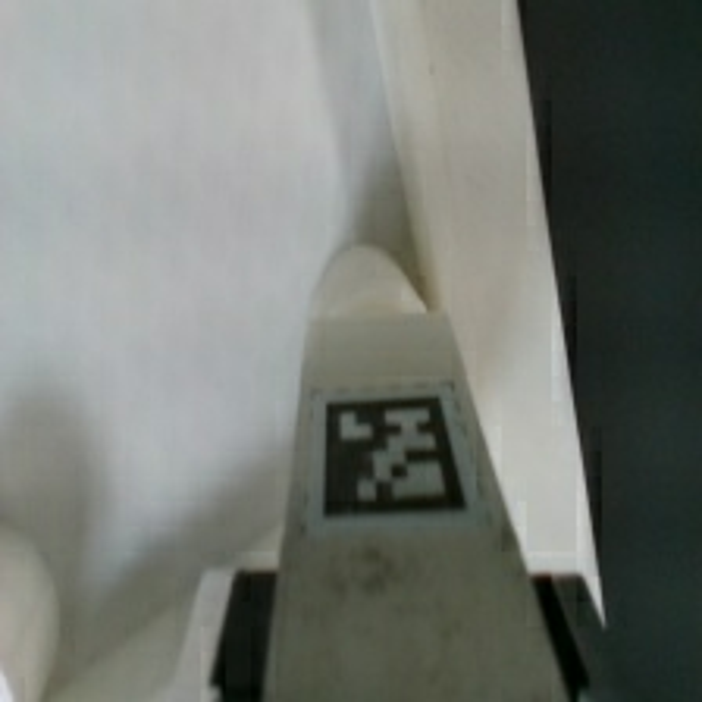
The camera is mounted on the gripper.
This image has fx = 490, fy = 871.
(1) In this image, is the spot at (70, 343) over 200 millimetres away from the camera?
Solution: No.
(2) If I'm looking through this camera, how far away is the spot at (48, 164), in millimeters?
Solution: Approx. 125 millimetres.
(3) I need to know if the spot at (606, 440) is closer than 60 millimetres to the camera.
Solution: No.
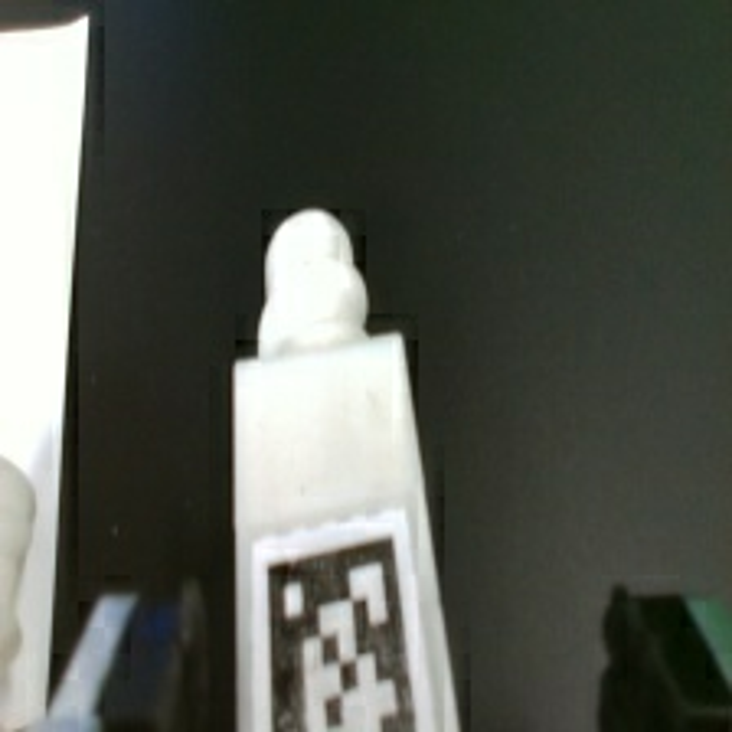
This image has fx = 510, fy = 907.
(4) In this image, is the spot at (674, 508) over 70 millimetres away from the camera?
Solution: Yes.
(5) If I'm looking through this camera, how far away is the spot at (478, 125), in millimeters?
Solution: Approx. 163 millimetres.
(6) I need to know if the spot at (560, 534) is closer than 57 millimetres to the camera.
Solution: No.
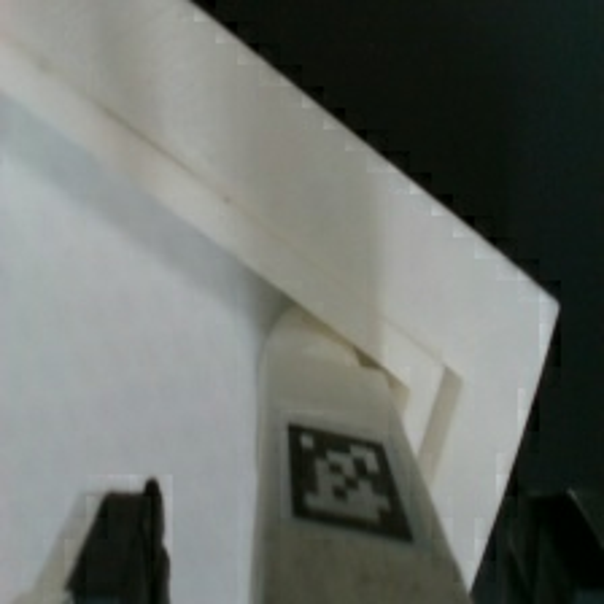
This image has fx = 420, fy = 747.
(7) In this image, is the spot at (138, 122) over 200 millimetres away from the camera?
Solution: No.
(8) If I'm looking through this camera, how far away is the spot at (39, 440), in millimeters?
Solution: Approx. 134 millimetres.
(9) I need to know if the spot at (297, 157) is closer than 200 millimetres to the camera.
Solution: Yes.
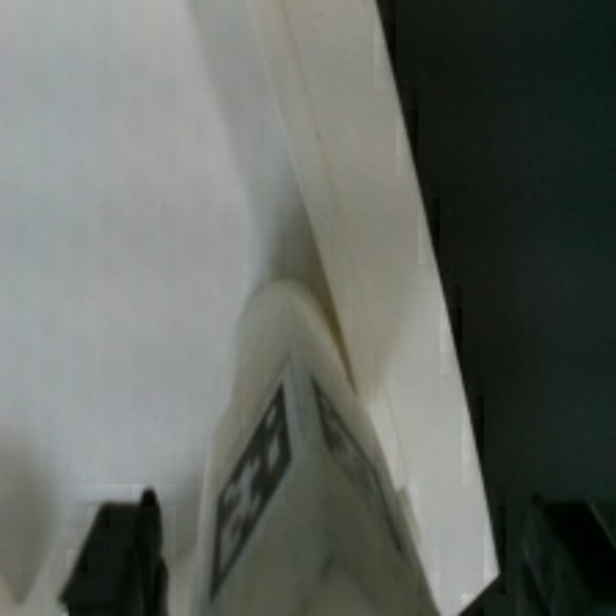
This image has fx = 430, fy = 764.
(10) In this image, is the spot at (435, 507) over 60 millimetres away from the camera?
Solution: Yes.
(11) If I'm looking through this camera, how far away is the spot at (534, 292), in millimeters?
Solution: Approx. 150 millimetres.
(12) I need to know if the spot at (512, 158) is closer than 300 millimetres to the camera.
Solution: Yes.
